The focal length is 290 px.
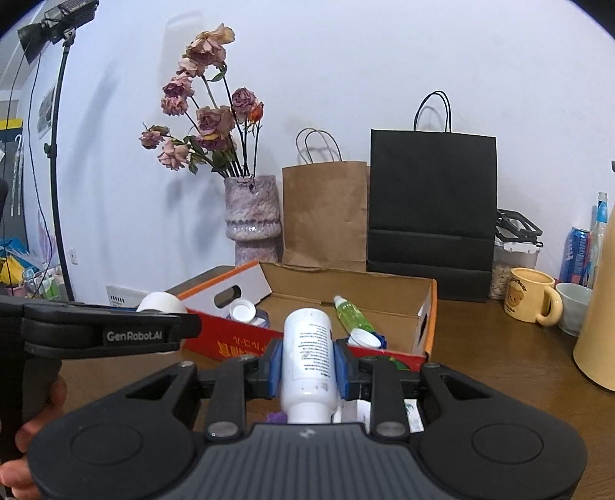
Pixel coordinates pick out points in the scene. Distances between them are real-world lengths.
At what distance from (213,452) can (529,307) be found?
0.534 m

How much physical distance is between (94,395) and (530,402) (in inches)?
20.31

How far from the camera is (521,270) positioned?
1.465 feet

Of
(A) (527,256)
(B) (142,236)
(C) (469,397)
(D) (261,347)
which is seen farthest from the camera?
(B) (142,236)

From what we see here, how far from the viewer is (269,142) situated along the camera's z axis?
26.44 inches

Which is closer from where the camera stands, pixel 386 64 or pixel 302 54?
pixel 386 64

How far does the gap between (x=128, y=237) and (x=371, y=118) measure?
0.969m

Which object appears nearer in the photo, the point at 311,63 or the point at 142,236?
the point at 311,63

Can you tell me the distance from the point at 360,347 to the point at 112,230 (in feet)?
3.909

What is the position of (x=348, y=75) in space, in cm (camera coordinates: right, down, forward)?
(9.5, -48.0, 55.0)

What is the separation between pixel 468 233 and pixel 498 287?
0.135m

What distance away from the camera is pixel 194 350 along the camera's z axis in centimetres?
36.5

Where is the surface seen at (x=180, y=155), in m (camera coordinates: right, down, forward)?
(-0.283, -0.270, 0.544)

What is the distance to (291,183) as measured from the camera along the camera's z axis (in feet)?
2.121

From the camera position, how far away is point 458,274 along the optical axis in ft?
1.651

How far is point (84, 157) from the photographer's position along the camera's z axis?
958mm

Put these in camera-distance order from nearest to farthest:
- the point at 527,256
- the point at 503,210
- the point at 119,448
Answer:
1. the point at 119,448
2. the point at 527,256
3. the point at 503,210

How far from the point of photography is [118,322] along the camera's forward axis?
10.4 centimetres

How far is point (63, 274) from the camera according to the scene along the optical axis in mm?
647

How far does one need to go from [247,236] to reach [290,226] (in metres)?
0.107

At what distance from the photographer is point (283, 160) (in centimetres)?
67.7

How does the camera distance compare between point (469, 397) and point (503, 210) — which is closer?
point (469, 397)

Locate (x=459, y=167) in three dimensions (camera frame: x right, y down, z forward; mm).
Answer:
(280, -205, 449)
